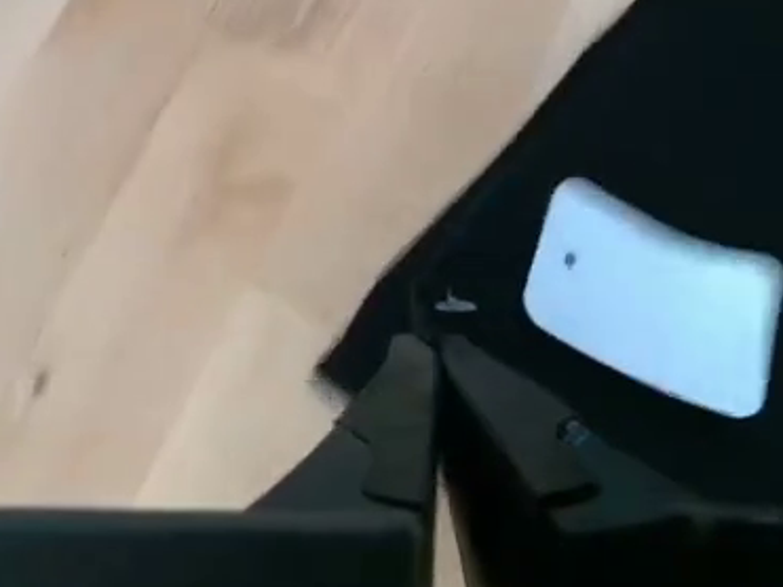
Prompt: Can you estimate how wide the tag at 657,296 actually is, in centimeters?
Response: 4.0 cm

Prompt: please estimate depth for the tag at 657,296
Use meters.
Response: 0.176 m

